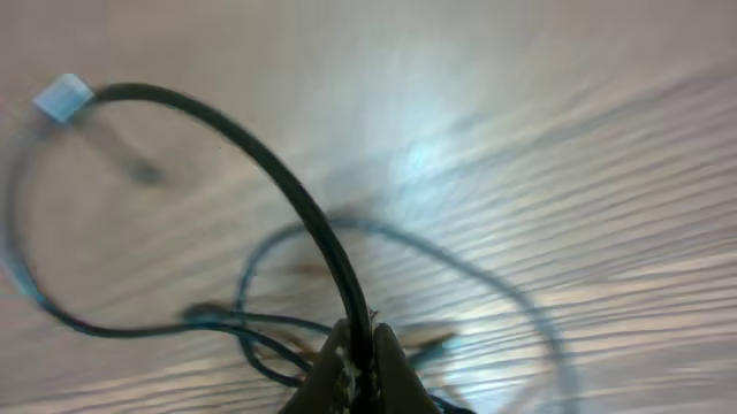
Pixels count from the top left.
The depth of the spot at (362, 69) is 24.3 centimetres.
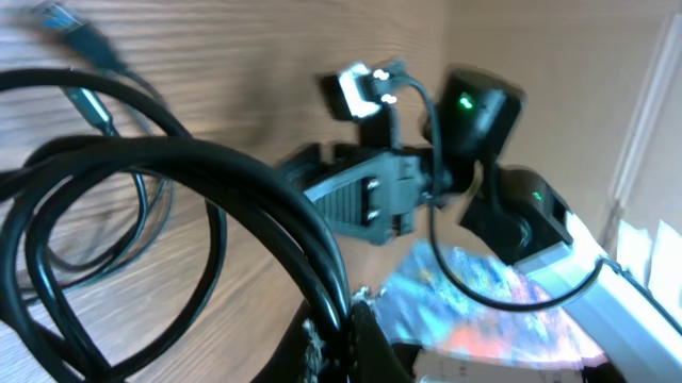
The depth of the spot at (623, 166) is 75.4 centimetres.
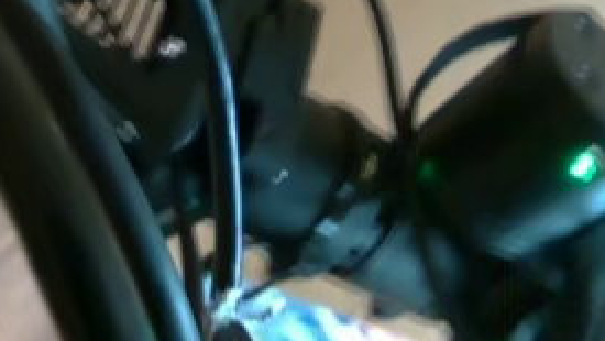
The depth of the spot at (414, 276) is 26.0 centimetres.
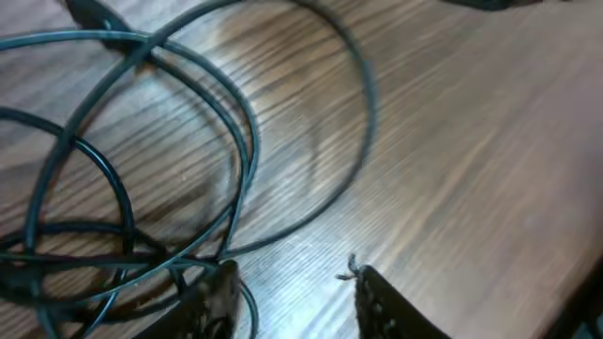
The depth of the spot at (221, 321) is 7.7 centimetres.
